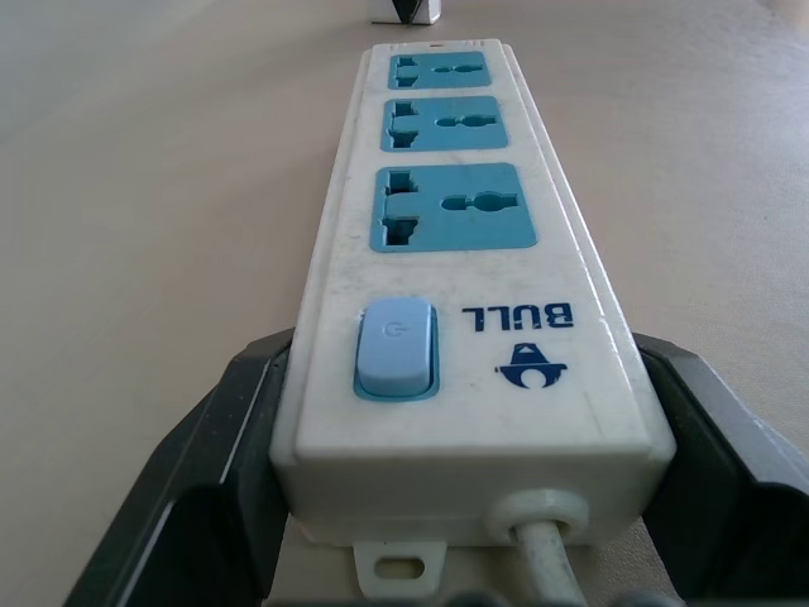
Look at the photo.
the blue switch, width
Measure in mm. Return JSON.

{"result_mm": 11}

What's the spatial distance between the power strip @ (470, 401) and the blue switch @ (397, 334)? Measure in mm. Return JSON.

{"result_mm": 15}

